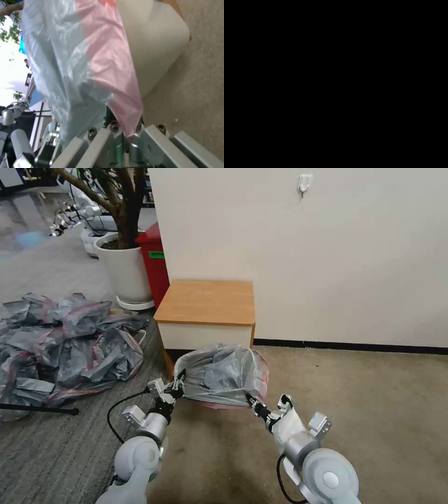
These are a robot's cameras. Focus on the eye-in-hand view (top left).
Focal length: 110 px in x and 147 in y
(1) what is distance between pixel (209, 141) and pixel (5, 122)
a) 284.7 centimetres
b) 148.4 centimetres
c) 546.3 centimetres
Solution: b
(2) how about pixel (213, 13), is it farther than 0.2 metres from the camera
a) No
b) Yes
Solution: b
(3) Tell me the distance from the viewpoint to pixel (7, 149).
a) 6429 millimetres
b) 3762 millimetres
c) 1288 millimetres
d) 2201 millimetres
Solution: c
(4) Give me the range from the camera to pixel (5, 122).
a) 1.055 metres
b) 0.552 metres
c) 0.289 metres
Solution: a
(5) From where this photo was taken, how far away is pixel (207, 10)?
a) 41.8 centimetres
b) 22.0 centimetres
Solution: a
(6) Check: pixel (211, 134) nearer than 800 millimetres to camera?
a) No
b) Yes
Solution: b
